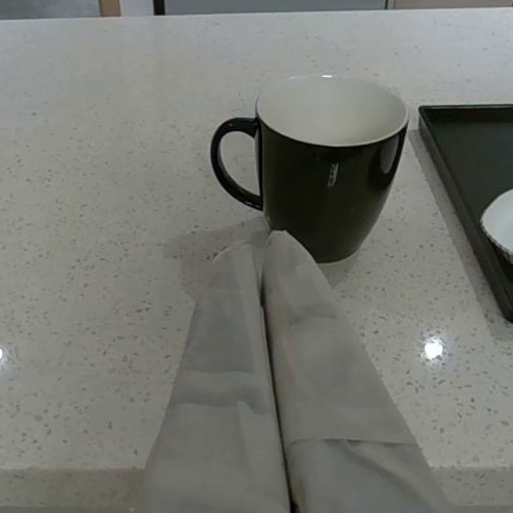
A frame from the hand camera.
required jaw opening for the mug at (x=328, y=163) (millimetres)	97
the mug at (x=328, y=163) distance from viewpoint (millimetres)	384
